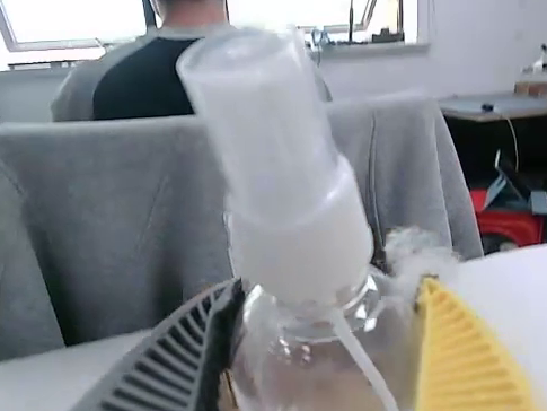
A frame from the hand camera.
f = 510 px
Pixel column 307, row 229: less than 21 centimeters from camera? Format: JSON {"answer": true}
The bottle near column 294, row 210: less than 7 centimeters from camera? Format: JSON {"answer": false}
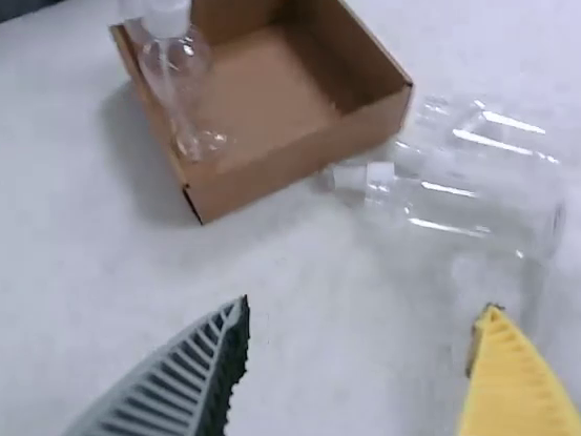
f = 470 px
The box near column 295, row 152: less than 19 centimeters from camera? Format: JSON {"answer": false}
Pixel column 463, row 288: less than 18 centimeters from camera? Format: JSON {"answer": false}
